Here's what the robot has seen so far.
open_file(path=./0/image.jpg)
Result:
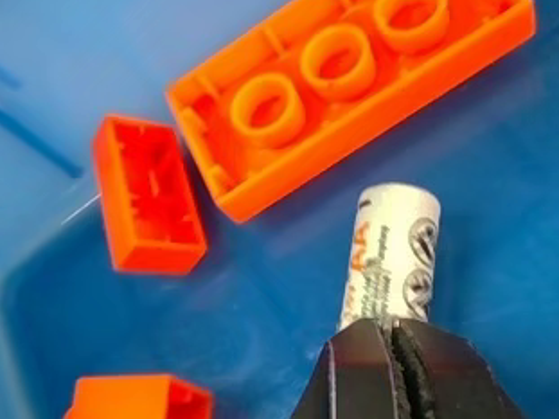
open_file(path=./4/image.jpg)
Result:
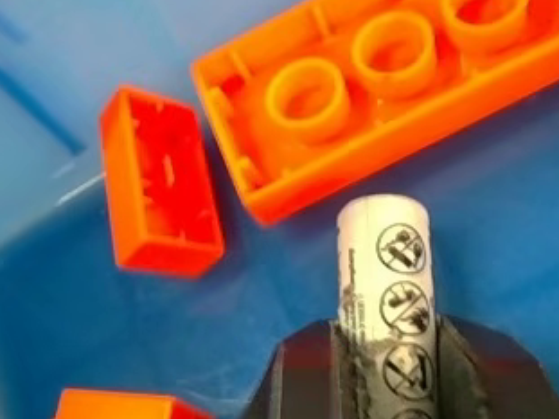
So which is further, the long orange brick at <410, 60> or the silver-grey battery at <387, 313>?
long orange brick
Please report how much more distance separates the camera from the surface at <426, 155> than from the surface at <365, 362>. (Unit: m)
0.030
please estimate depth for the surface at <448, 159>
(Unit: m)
0.120
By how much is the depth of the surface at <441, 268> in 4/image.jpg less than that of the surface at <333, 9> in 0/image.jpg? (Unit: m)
0.029
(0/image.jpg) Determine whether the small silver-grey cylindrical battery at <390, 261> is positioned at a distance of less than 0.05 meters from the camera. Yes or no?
No
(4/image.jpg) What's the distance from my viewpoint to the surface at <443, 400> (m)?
0.089
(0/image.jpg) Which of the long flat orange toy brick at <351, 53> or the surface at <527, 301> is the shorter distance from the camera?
surface at <527, 301>
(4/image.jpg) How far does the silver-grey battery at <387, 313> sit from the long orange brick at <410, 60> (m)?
0.047
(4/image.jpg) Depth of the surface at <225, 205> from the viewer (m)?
0.129
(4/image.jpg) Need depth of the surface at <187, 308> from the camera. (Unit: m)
0.123
